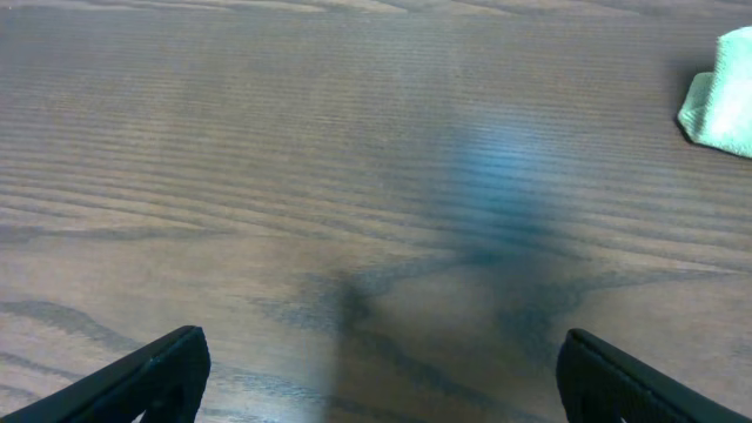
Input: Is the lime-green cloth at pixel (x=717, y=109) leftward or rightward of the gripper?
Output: right
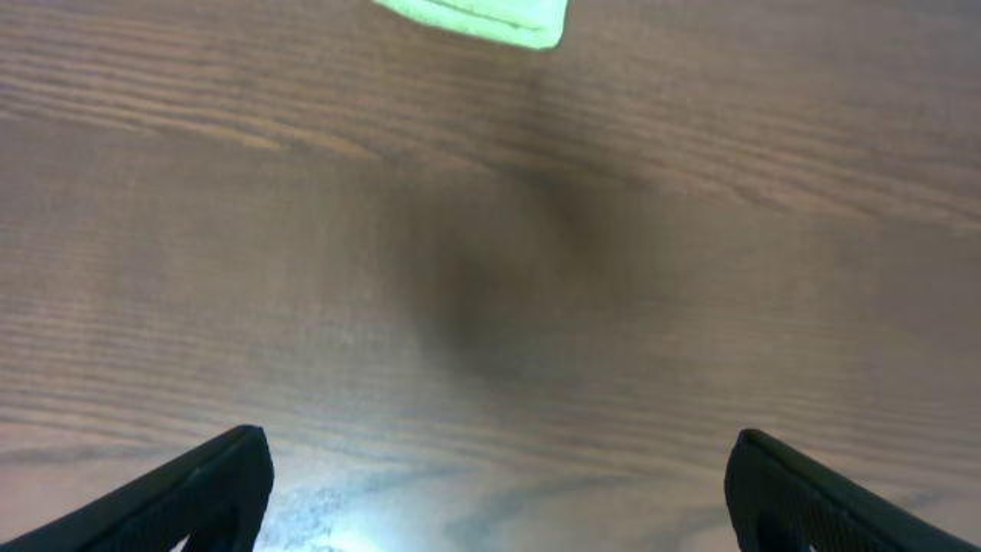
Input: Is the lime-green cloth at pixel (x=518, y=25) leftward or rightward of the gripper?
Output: right
